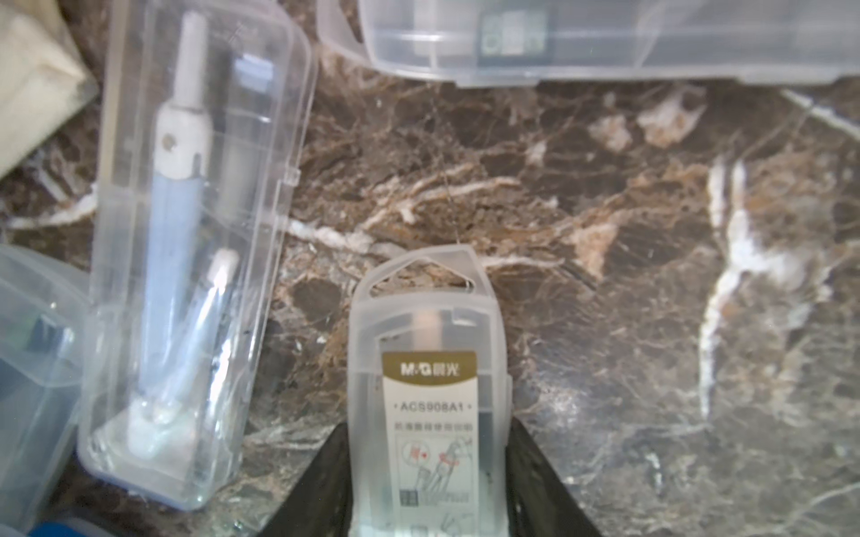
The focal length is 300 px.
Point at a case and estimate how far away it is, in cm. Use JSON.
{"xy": [213, 66], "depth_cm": 7.7}
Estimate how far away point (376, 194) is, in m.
0.089
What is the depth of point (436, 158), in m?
0.085
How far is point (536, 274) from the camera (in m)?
0.089
